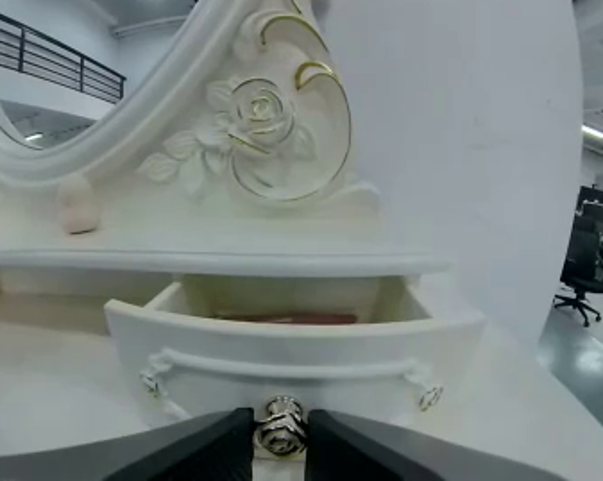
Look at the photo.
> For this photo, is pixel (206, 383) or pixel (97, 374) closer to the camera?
Should be pixel (206, 383).
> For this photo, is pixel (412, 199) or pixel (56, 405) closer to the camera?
Should be pixel (56, 405).
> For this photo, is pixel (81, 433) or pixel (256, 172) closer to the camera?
Should be pixel (81, 433).
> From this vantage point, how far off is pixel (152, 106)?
Around 23.2 centimeters.
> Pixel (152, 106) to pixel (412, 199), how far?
It's about 28.7 centimeters.
